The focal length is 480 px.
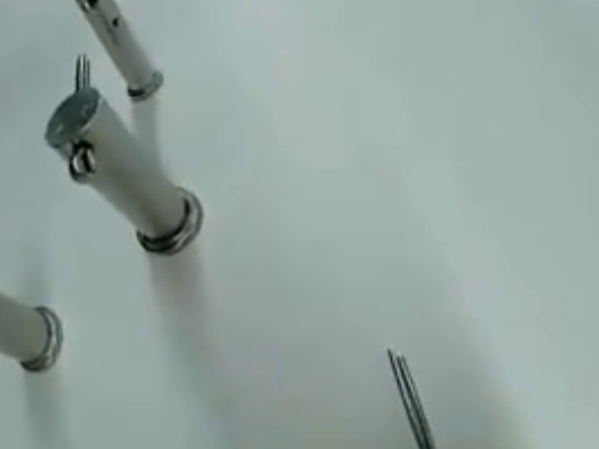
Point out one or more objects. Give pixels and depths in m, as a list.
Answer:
- loose cotter (420, 409): 0.124 m

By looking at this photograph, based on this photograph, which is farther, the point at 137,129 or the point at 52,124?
the point at 137,129

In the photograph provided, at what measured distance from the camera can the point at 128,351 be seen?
0.155 m

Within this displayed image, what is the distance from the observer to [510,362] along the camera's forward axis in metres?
0.124

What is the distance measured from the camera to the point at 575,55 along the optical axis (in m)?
0.172

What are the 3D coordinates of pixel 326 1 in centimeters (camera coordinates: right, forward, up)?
(0.9, 21.8, 11.0)

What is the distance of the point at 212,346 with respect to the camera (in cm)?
14.9

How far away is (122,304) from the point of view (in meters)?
0.164

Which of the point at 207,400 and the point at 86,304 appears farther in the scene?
the point at 86,304

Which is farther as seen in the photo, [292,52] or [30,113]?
[30,113]

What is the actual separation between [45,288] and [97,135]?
0.095 meters

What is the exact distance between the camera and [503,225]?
0.144m

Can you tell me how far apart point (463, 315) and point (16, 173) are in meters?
0.222

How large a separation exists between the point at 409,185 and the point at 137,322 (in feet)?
0.348

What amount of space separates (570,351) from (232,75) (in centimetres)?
17.4

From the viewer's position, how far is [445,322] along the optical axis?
134mm

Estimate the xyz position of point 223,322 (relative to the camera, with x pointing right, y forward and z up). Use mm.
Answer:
(-25, 151, -31)

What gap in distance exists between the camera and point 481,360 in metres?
0.126
